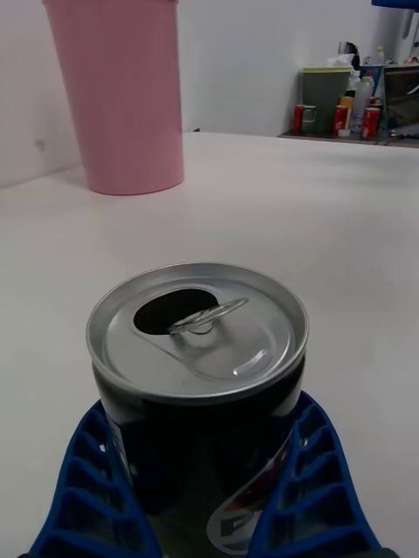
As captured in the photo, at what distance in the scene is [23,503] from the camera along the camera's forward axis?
144mm

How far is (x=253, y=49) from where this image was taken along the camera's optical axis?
1.049 meters

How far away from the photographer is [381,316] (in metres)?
0.237

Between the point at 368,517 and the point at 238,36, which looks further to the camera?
the point at 238,36

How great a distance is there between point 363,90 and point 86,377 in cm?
161.4

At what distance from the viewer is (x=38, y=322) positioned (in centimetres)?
25.1

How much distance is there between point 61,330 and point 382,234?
1.019 ft

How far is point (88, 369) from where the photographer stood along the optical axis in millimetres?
209

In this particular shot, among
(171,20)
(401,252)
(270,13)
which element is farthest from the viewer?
(270,13)

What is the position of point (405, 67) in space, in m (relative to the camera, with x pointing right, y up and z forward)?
(0.882, 0.954, 1.519)

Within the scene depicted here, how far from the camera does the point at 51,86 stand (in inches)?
21.62

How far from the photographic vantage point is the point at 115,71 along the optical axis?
399mm

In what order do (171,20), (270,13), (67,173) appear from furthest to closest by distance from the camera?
(270,13), (67,173), (171,20)

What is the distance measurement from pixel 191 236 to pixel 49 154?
0.373 meters

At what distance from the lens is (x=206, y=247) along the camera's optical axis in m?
0.340

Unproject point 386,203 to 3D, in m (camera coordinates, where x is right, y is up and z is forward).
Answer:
(0.216, 0.094, 0.414)

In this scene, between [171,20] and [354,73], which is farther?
[354,73]

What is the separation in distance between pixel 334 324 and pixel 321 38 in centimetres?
169.4

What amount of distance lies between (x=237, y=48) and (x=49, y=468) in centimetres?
112.5

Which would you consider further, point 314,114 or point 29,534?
point 314,114

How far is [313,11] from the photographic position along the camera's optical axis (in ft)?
4.366

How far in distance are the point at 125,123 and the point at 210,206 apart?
0.493 ft

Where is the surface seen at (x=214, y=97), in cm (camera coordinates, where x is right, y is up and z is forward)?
(1.7, 51.0, 94.7)
